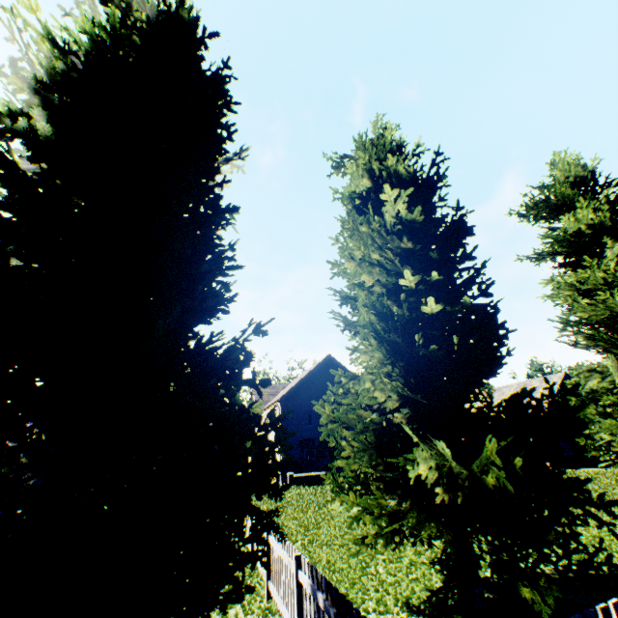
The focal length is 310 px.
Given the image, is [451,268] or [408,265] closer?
[451,268]

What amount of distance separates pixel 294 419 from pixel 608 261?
24402mm

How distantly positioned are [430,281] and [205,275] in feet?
15.1

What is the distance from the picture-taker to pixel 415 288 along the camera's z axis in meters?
7.21

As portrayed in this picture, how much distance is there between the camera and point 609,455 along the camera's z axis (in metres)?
10.4

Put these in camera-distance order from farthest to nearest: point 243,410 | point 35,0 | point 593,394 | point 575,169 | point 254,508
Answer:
point 575,169 > point 593,394 > point 35,0 > point 243,410 > point 254,508

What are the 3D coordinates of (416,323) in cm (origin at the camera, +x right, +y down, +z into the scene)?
(245, 32, 704)

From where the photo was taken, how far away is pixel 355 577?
7.18 m

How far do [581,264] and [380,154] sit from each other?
383 inches

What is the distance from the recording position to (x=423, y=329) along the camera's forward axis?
20.6ft

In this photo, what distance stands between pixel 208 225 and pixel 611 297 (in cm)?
1356

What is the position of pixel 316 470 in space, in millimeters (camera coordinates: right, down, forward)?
(640, 14288, 27297)

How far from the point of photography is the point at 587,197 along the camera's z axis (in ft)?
38.3

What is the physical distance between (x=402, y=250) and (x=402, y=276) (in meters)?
0.70

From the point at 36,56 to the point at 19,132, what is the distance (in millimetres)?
1485

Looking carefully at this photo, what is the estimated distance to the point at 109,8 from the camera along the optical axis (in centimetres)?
516

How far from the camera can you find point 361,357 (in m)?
7.48

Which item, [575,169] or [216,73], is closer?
[216,73]

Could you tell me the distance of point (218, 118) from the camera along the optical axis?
5.07 metres

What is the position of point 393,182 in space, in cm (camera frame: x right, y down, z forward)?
(226, -336, 825)

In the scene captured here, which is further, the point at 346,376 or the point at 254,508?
the point at 346,376

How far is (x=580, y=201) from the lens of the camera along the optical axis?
11.6 m

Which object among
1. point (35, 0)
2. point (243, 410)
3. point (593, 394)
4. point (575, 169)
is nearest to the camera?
point (243, 410)
